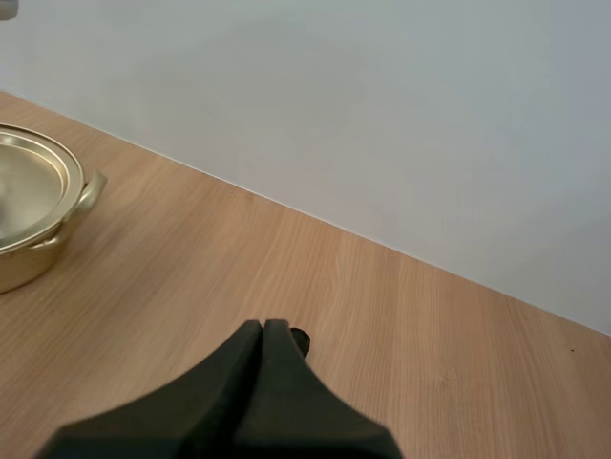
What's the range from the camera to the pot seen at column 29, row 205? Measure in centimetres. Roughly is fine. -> about 30cm
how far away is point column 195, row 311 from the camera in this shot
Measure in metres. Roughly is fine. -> about 0.35m
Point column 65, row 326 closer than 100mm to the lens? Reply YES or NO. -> NO
